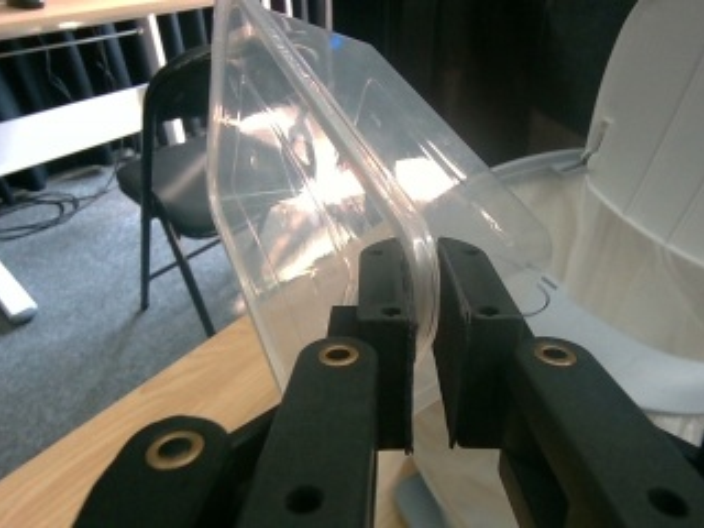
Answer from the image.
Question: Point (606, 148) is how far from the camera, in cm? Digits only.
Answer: 30.9

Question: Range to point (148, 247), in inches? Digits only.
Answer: 45.2

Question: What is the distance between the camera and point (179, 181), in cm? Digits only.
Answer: 109.0

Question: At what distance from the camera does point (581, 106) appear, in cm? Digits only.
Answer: 122.7

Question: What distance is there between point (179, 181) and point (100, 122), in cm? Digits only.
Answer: 78.8

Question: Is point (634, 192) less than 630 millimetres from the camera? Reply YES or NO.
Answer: YES.

